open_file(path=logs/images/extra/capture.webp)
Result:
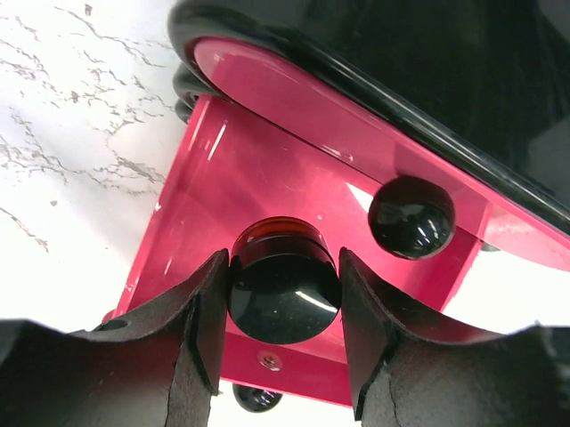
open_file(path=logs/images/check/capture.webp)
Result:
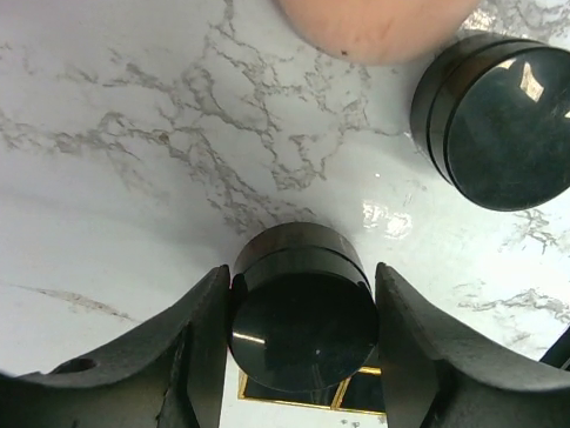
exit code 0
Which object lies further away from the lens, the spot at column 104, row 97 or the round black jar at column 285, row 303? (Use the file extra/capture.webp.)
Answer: spot at column 104, row 97
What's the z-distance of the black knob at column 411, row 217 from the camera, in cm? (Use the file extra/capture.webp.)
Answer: 11.8
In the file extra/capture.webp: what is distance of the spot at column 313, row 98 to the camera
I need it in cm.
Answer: 9.4
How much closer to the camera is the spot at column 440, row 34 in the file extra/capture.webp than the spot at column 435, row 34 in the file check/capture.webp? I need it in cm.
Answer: 3.7
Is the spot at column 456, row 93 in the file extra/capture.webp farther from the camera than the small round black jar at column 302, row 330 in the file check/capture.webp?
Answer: no
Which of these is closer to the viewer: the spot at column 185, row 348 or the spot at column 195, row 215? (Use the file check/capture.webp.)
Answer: spot at column 185, row 348
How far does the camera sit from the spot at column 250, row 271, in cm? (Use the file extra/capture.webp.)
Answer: 12.5
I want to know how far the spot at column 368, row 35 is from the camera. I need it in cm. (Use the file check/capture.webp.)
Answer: 12.6
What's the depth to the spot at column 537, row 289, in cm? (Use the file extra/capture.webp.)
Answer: 36.4
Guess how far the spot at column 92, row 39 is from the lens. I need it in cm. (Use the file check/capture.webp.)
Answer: 13.5
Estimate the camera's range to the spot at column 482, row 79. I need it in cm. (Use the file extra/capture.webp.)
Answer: 9.4
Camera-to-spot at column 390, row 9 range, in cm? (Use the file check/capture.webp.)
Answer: 12.3
